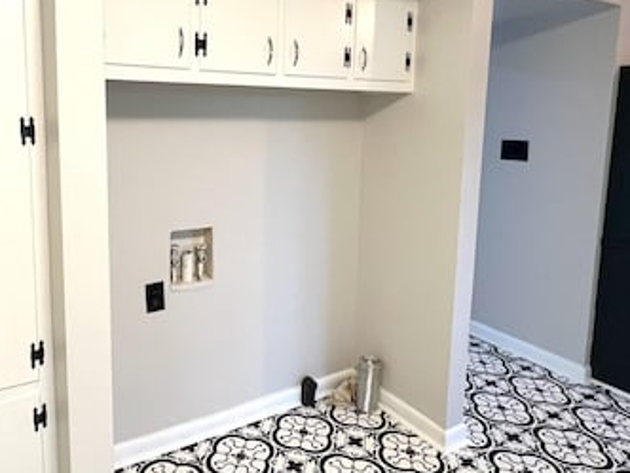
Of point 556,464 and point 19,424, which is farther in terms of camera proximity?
point 556,464

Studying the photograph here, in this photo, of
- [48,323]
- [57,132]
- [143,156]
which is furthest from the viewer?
[143,156]

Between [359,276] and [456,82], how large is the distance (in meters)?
1.19

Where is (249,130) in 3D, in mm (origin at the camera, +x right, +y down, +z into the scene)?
(-327, -521, 2255)

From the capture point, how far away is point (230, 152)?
7.29 ft

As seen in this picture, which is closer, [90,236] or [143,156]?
[90,236]

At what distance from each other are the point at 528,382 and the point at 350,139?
185cm

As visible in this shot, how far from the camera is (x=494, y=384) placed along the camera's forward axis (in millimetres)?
3208

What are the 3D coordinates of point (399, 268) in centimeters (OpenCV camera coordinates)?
(41, 14, 264)

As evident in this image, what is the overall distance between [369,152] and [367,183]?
6.6 inches

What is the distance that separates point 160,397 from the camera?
2.30m

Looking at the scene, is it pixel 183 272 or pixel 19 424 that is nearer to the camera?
pixel 19 424

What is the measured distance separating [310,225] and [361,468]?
3.74 feet

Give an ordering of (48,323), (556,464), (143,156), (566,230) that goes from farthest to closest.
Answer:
(566,230) > (556,464) > (143,156) > (48,323)

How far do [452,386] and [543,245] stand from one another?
1326mm

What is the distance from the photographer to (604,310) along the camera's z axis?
322cm

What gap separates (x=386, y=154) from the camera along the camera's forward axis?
2581 mm

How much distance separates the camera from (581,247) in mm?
3213

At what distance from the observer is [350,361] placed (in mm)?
3019

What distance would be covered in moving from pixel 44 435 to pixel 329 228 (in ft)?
5.33

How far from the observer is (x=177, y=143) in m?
2.05

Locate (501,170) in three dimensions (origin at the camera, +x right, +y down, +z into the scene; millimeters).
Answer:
(1234, -486, 3484)

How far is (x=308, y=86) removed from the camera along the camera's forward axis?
2.05 metres
